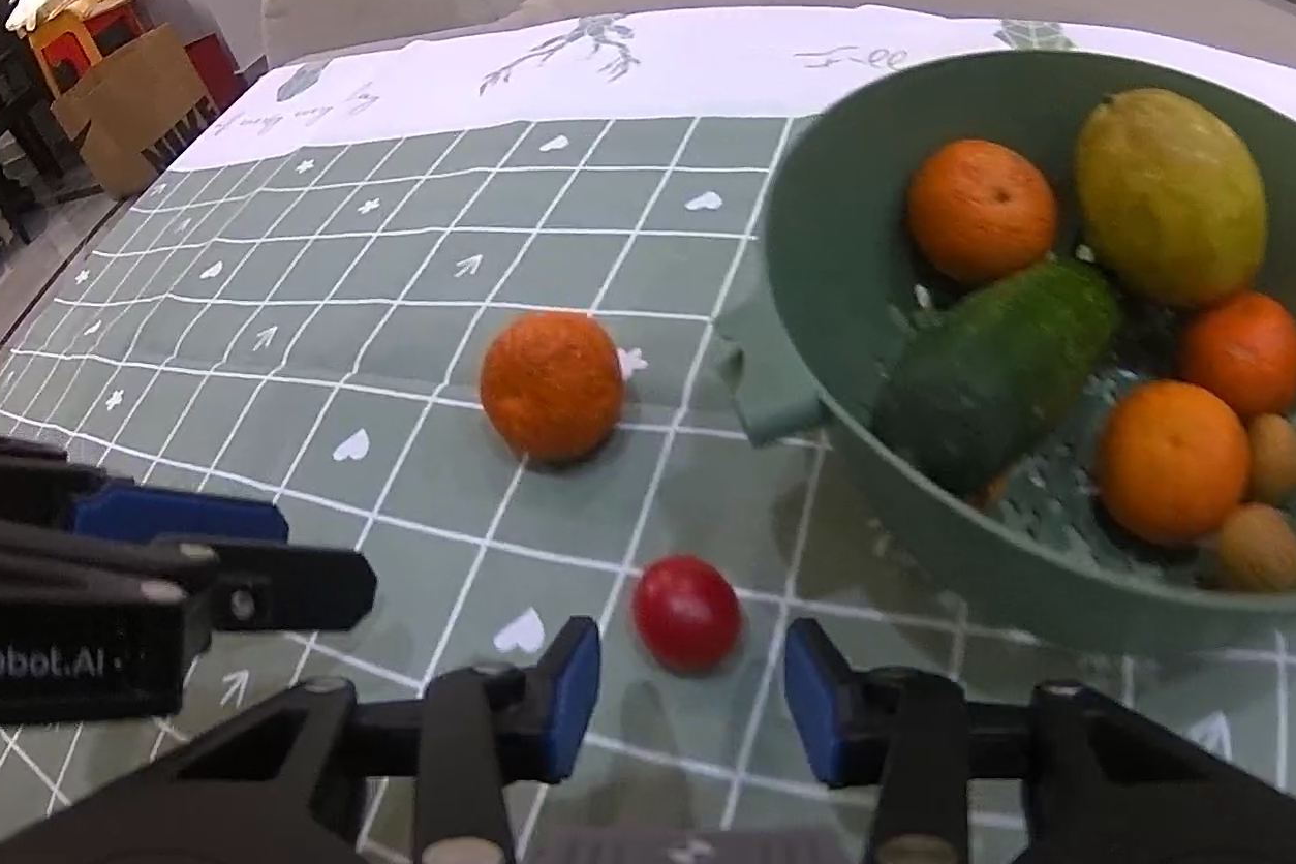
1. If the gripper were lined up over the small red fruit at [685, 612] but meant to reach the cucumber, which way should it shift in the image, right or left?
right
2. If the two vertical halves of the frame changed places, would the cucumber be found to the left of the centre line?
yes
